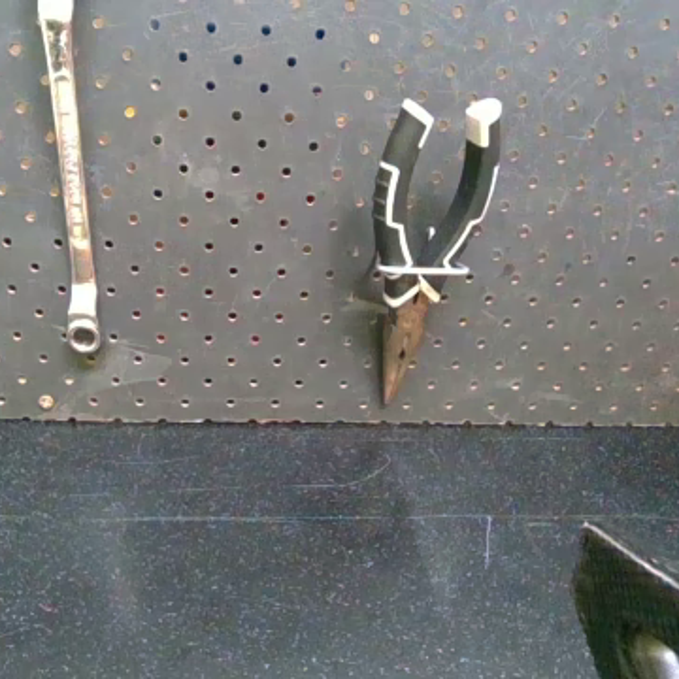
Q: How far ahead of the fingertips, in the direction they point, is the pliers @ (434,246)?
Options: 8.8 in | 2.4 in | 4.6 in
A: 8.8 in
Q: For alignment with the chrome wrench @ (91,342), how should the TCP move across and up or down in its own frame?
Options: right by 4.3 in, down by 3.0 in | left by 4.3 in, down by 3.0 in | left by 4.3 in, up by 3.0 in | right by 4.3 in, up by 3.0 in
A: left by 4.3 in, down by 3.0 in
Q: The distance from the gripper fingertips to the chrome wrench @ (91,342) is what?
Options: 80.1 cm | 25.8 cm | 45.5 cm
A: 25.8 cm
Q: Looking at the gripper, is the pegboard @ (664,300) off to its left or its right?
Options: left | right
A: right
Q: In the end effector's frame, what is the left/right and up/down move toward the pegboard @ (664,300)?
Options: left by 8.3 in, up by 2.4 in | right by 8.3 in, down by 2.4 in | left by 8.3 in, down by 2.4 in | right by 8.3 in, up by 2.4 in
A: right by 8.3 in, down by 2.4 in
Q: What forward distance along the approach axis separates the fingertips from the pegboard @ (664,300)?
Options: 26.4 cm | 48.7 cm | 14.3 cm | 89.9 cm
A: 26.4 cm
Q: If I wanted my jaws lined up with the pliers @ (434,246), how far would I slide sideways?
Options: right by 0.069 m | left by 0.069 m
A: right by 0.069 m
